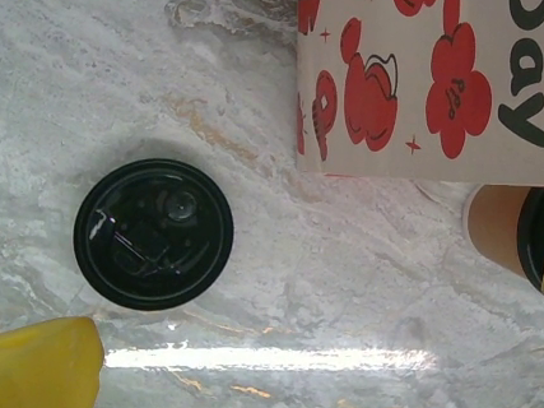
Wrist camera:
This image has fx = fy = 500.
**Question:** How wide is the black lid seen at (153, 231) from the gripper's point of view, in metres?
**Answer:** ~0.089 m

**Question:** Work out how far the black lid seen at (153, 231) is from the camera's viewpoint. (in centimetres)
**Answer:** ~31.1 cm

